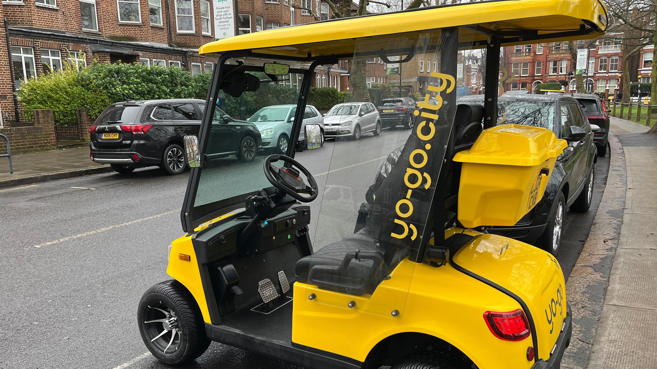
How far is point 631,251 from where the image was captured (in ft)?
17.8

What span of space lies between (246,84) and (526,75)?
47308 mm

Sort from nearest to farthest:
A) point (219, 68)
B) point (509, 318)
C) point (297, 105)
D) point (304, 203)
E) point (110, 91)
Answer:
point (509, 318) → point (219, 68) → point (297, 105) → point (304, 203) → point (110, 91)

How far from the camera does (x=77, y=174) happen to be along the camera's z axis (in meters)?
12.3

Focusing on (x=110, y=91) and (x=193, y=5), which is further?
(x=193, y=5)

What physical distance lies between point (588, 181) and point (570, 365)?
4952mm

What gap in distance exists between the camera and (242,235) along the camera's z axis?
3.29 metres

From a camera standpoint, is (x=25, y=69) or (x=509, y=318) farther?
(x=25, y=69)

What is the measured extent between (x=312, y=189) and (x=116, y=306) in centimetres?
228

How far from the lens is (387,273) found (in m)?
2.31

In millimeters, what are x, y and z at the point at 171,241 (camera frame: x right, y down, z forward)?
(-2009, 735, 6250)

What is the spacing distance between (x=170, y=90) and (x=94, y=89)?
3.05 meters

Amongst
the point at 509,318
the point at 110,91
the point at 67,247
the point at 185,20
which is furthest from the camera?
the point at 185,20

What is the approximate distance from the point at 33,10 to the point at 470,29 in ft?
72.5

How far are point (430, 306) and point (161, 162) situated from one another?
10.6 m

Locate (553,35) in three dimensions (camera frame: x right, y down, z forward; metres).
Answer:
(1.31, -0.87, 2.86)

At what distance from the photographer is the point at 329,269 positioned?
2380 mm

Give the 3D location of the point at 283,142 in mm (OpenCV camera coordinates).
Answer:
(-349, -330, 3811)

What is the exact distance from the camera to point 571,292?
4521 millimetres

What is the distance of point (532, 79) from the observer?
6637 cm

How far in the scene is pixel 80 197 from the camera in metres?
9.35

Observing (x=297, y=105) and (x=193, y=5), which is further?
(x=193, y=5)

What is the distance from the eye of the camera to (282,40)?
2.56 m
